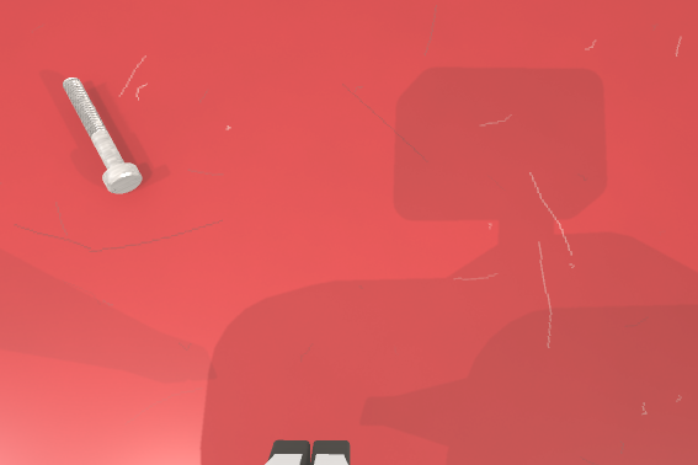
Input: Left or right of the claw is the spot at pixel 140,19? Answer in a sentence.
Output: With respect to the fingers, the spot at pixel 140,19 is located on the left.
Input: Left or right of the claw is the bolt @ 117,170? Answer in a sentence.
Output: With respect to the fingers, the bolt @ 117,170 is located on the left.
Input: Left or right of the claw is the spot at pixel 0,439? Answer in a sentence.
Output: With respect to the fingers, the spot at pixel 0,439 is located on the left.
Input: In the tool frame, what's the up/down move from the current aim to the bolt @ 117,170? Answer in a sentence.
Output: In the tool frame, the up-or-down offset from the tool line to the bolt @ 117,170 is 7.5 cm up.
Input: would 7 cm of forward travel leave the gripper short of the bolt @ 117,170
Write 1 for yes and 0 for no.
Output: 0
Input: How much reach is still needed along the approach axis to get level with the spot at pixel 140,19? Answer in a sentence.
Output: In the gripper's forward direction, the gap from the tips to the spot at pixel 140,19 measures 7.1 cm.
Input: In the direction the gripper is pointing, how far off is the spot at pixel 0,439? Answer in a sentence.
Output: The gripper's remaining advance to be level with the spot at pixel 0,439 is 1.8 cm.
